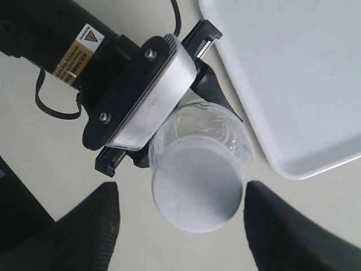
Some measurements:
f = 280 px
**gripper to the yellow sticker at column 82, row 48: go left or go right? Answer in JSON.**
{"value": "left"}

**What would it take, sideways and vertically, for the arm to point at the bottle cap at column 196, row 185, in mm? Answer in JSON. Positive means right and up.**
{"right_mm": 6, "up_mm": 9}

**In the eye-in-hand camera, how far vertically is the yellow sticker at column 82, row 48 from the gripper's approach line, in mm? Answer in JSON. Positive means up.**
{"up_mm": 55}

